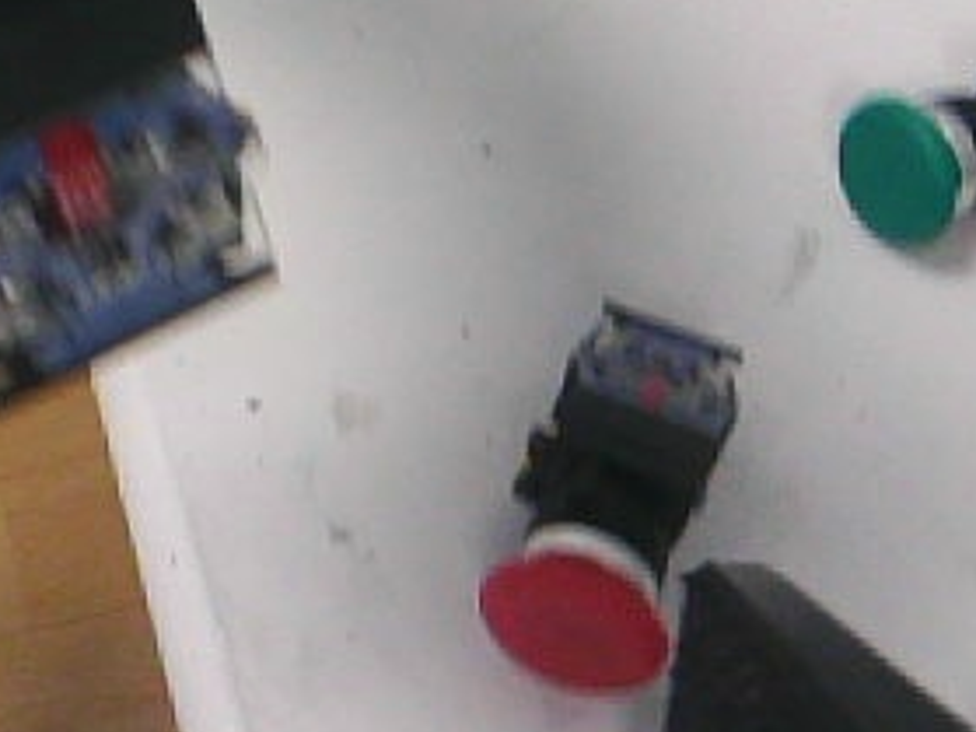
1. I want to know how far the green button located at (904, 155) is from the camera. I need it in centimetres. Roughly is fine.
42
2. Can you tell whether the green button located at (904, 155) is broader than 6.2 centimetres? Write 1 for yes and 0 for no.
0
